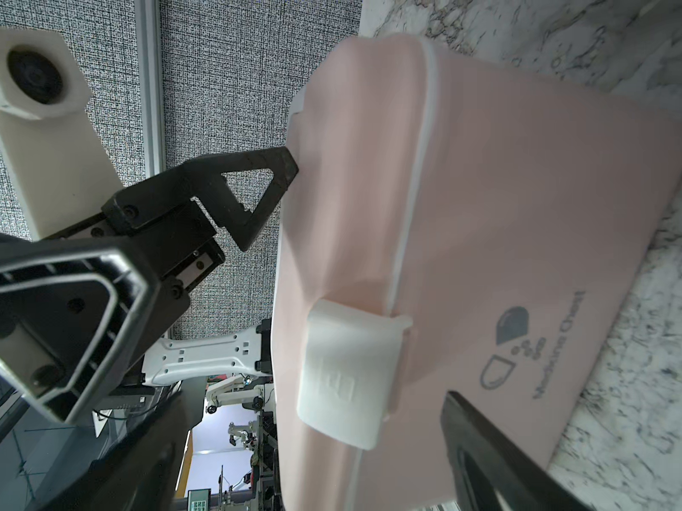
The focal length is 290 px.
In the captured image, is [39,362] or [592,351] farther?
[592,351]

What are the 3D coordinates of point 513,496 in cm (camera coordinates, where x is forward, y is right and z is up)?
(6.8, 3.8, -4.9)

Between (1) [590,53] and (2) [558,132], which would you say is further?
(1) [590,53]

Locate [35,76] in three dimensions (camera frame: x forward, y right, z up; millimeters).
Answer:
(109, -131, 72)

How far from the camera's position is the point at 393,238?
103 mm

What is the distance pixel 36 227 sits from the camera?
12.1 cm

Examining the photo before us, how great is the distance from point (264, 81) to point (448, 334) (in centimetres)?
62.4

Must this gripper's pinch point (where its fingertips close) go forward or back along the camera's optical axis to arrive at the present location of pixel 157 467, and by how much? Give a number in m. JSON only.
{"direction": "back", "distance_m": 0.019}

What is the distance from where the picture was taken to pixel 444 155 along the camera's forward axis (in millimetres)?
96

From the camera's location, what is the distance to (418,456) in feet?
0.468

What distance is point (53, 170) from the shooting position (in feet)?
0.404

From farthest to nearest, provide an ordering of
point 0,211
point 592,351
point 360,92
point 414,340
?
1. point 0,211
2. point 592,351
3. point 414,340
4. point 360,92

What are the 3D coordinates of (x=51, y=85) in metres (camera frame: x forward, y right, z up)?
(0.114, -0.129, 0.071)

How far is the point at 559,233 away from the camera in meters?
0.125

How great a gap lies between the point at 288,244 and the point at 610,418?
0.184 meters

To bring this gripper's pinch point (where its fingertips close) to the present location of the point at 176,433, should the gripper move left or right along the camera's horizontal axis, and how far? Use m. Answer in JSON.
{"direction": "left", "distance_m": 0.042}

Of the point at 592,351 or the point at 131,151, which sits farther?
the point at 131,151

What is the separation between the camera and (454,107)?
9.3 centimetres

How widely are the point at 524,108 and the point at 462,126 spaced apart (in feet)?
0.087

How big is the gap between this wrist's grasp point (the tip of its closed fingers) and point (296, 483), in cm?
6.2

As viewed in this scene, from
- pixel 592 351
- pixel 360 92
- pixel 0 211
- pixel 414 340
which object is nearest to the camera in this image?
pixel 360 92

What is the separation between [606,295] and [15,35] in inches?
11.07

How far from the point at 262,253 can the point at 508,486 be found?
0.679 metres

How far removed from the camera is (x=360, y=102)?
0.094m

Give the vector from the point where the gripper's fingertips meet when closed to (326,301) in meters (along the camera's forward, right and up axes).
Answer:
(0.009, 0.002, 0.033)

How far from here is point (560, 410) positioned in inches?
6.62

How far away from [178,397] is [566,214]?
0.156m
